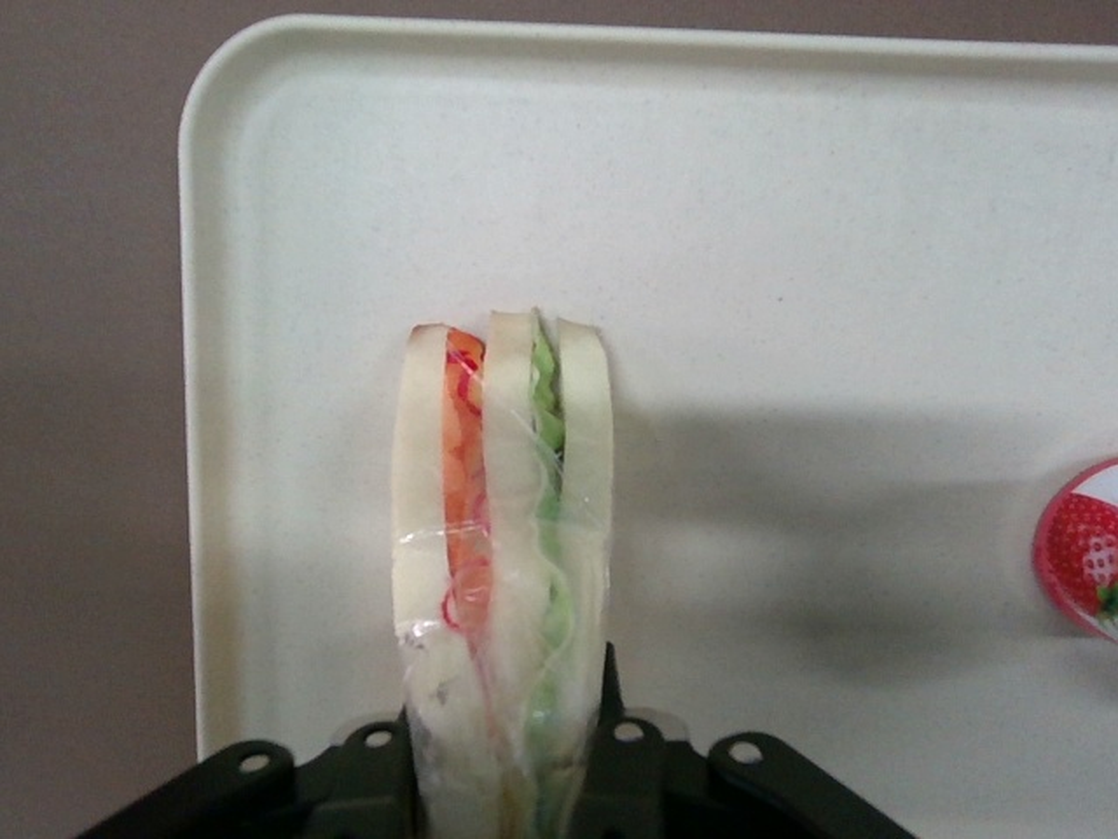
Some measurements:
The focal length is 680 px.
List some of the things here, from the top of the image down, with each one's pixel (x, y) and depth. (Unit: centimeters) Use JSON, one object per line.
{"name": "white tray", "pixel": [855, 303], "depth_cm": 17.4}
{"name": "red strawberry container", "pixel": [1076, 535], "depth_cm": 17.0}

